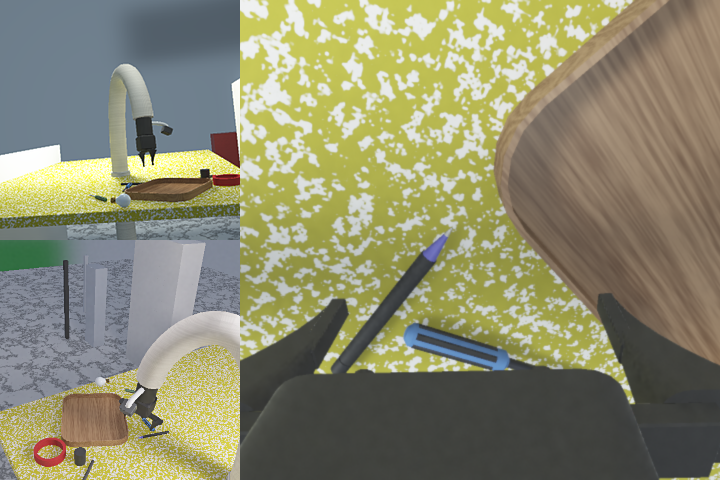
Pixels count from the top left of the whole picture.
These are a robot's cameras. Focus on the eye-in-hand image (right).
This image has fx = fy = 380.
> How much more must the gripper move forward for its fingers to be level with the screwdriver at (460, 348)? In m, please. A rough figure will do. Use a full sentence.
The forward offset of the screwdriver at (460, 348) from the gripper's fingertips along the tool axis is 0.06m.
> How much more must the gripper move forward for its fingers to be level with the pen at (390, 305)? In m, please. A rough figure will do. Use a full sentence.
The forward offset of the pen at (390, 305) from the gripper's fingertips along the tool axis is 0.05m.
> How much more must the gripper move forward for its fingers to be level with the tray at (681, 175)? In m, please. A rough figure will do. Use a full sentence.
The forward offset of the tray at (681, 175) from the gripper's fingertips along the tool axis is 0.08m.
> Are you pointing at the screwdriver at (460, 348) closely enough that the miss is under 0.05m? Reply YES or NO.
NO
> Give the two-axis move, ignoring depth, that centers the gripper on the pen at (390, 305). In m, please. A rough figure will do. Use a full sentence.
The end effector points straight at the pen at (390, 305) after shifting 0.05m left and 0.04m down.
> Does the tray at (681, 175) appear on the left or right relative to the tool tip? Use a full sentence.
From the hand's current position, the tray at (681, 175) is to the right.
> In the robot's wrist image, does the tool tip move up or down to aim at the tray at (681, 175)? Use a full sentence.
In image space, the end effector points at the tray at (681, 175) after moving up.
